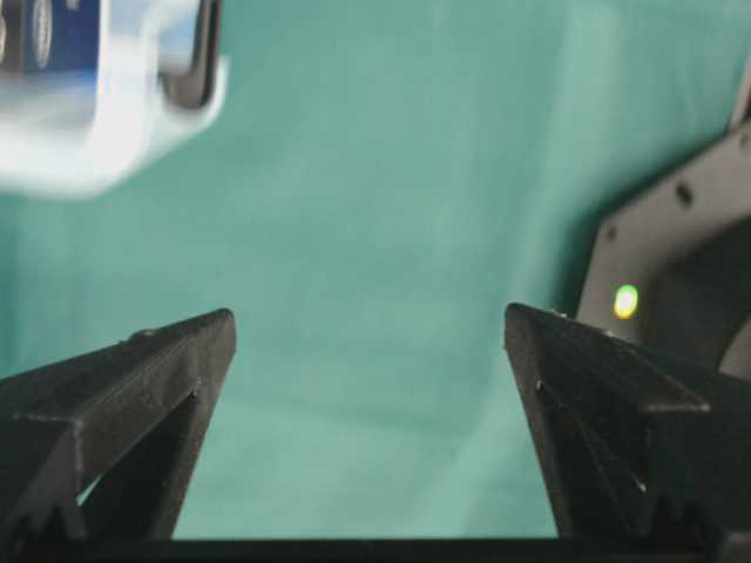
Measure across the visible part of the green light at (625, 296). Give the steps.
Real size: about 1.8 cm
Opposite edges: (625, 284), (625, 318)
Size in the image = 318 - 284 = 34 px
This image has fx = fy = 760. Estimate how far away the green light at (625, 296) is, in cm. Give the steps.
Depth = focal length * real size / size in the image = 760 * 1.8 / 34 = 40.2 cm
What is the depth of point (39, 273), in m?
0.41
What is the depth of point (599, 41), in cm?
38.1
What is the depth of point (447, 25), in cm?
38.0
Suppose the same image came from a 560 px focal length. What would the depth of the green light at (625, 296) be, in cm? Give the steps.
Depth = focal length * real size / size in the image = 560 * 1.8 / 34 = 29.6 cm
